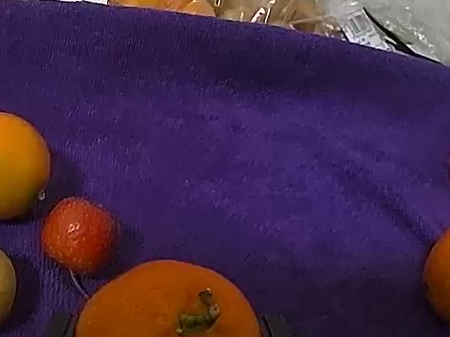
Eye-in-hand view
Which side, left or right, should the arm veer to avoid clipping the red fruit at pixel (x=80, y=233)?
right
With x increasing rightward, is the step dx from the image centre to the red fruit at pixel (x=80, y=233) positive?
no
